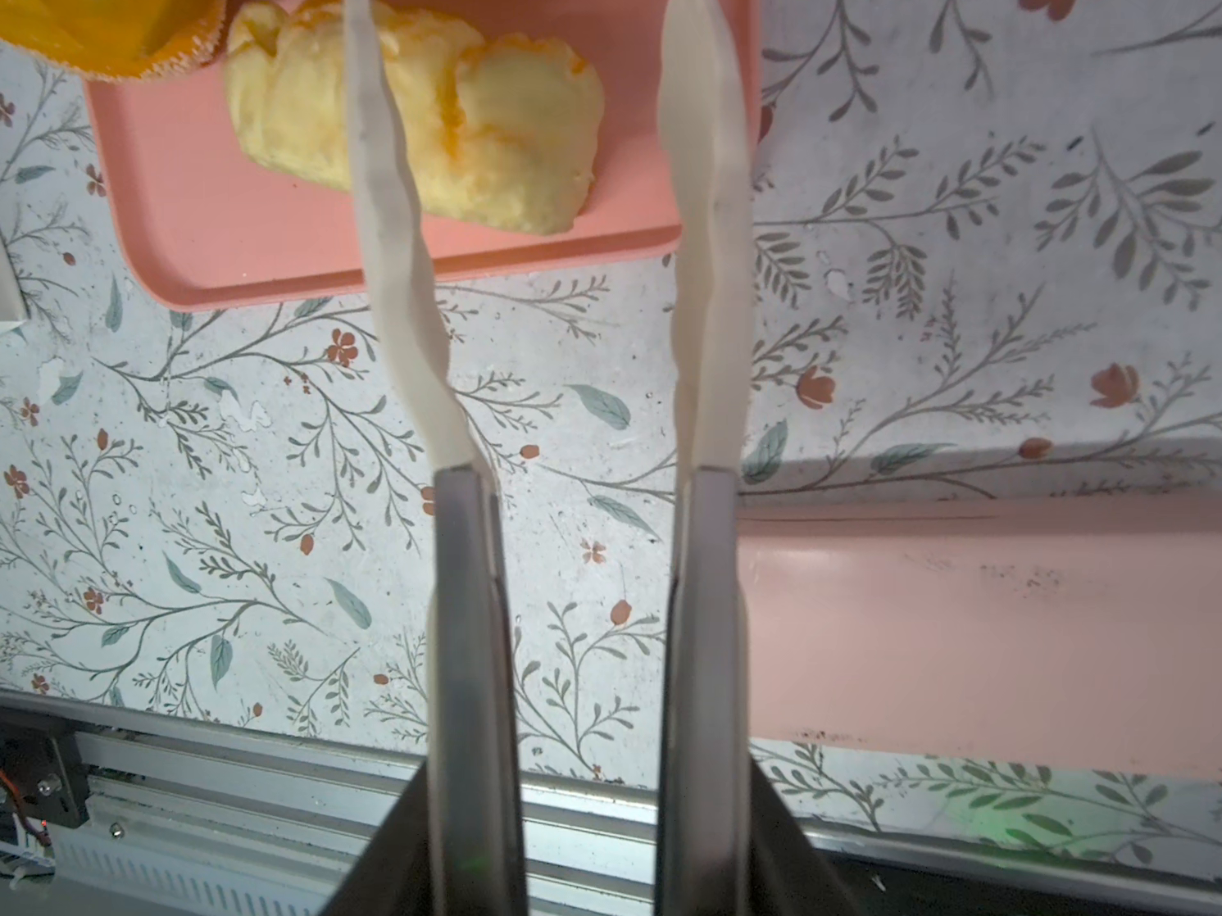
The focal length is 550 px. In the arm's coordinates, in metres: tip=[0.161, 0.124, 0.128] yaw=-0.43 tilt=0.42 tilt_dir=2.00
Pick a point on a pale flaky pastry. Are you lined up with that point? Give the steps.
Pale flaky pastry: at (501, 104)
Spot straight below the gripper: (687, 526)
Offset right in the image ≈ -0.040 m
Offset up in the image ≈ 0.118 m
Image right, in the arm's axes = (cos(yaw), sin(yaw)) = (cos(-0.43), sin(-0.43)) = (0.909, -0.417)
Image up, in the arm's axes = (-sin(yaw), cos(yaw)) = (0.417, 0.909)
Move = offset right * image right + offset up * image up = -0.040 * (0.909, -0.417) + 0.118 * (0.417, 0.909) = (0.013, 0.124) m
New position = tip + move = (0.161, 0.124) + (0.013, 0.124) = (0.174, 0.248) m
Distance to move = sqrt(0.013^2 + 0.124^2) = 0.125 m
Lined up (within 0.02 m)? 0.125 >= 0.02, so no
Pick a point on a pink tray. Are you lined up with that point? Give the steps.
Pink tray: at (233, 234)
Spot straight below the gripper: (687, 526)
Offset right in the image ≈ -0.195 m
Offset up in the image ≈ 0.104 m
Image right, in the arm's axes = (cos(yaw), sin(yaw)) = (cos(-0.43), sin(-0.43)) = (0.909, -0.417)
Image up, in the arm's axes = (-sin(yaw), cos(yaw)) = (0.417, 0.909)
Move = offset right * image right + offset up * image up = -0.195 * (0.909, -0.417) + 0.104 * (0.417, 0.909) = (-0.134, 0.176) m
New position = tip + move = (0.161, 0.124) + (-0.134, 0.176) = (0.027, 0.300) m
Distance to move = sqrt((-0.134)^2 + 0.176^2) = 0.221 m
Lined up (within 0.02 m)? 0.221 >= 0.02, so no
